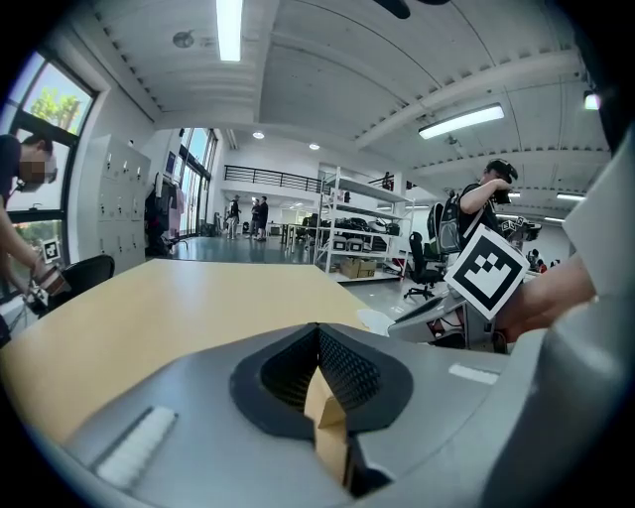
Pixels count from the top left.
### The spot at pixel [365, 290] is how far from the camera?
about 2467 mm

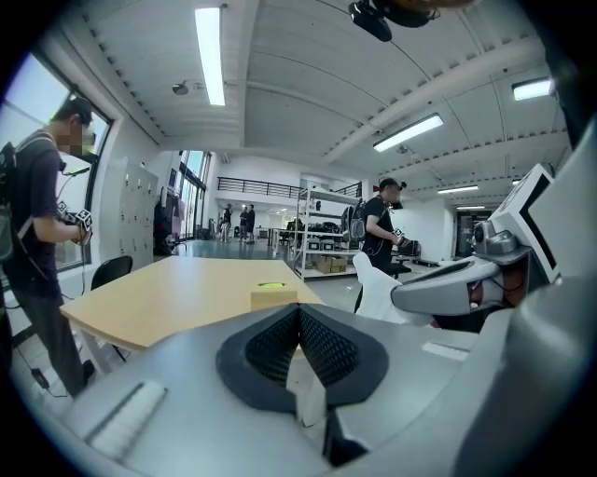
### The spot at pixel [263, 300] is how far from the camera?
about 444 mm

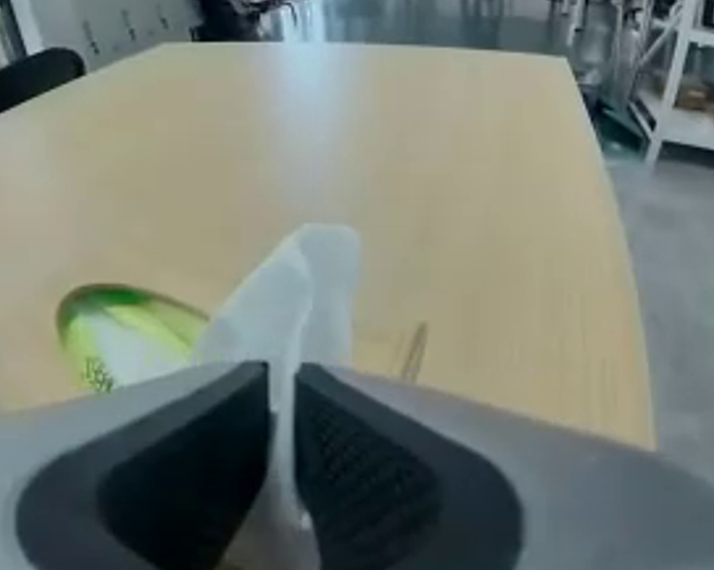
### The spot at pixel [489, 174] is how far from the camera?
about 365 mm

